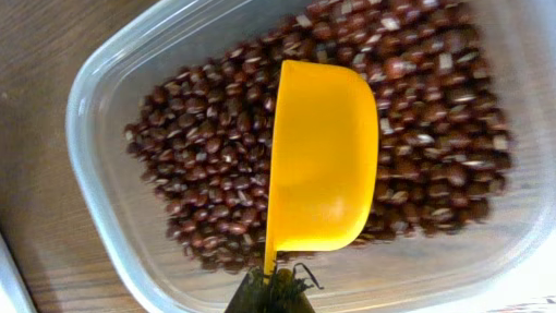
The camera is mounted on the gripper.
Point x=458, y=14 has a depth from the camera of 10.7 cm.
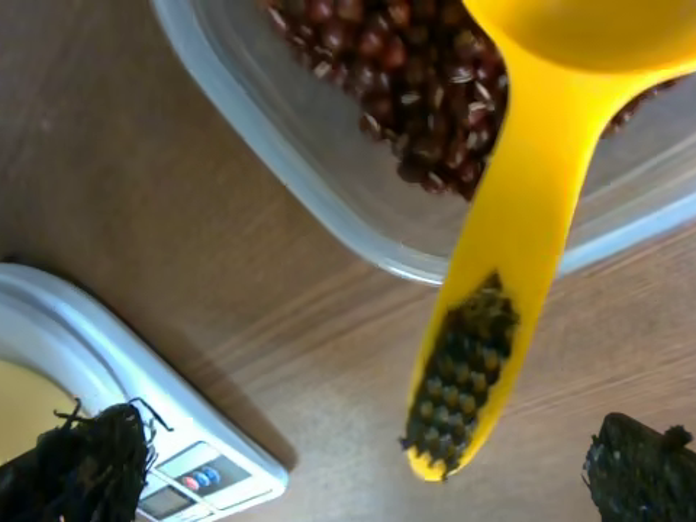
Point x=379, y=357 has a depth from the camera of 22.4 cm.
